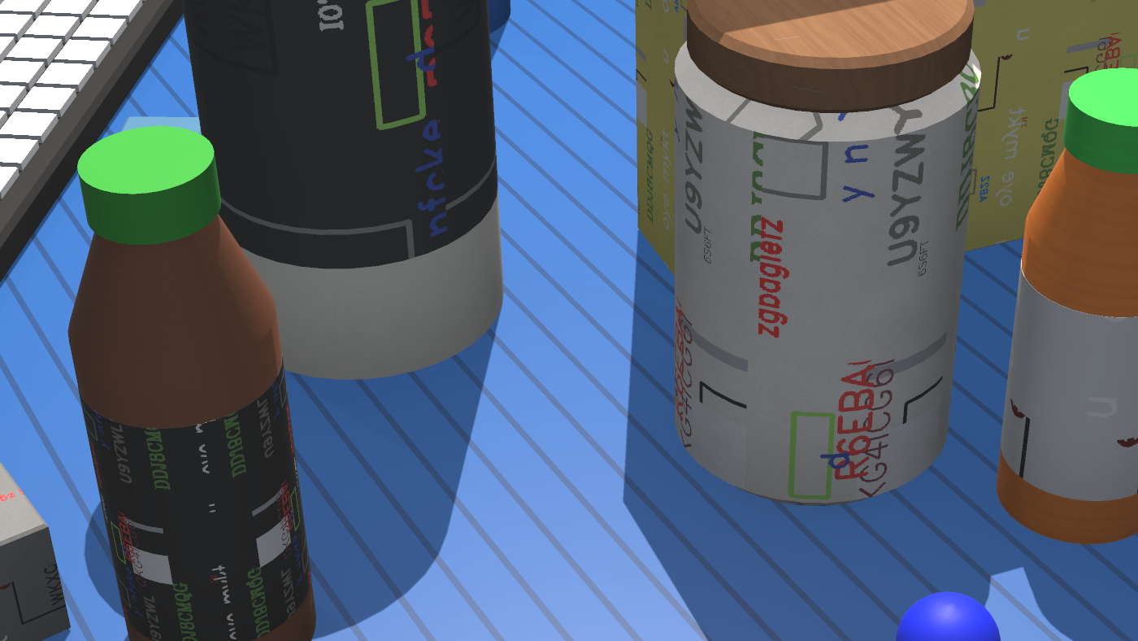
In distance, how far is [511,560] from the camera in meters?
0.556

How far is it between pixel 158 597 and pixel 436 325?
0.499 feet

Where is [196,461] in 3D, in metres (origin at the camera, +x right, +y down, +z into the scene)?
(-0.086, 0.032, 0.477)

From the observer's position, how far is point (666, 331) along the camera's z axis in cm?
64.3

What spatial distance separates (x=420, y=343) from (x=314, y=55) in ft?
0.337

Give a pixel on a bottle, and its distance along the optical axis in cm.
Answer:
(186, 402), 46.7 cm

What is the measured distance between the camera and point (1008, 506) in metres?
0.565

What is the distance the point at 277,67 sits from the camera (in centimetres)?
56.9

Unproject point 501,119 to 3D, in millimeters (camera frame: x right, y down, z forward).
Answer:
(-25, -74, 759)

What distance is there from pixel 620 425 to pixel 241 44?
6.05 inches

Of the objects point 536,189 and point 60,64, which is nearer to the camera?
point 536,189

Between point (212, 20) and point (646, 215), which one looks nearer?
point (212, 20)

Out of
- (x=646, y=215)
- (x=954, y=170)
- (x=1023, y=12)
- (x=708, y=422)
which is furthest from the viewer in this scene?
(x=646, y=215)

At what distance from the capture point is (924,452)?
1.867 ft

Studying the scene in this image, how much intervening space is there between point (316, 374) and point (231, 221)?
5.3 centimetres

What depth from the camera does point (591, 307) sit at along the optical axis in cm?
65.5

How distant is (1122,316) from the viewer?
51.3 centimetres

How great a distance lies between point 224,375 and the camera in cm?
46.8
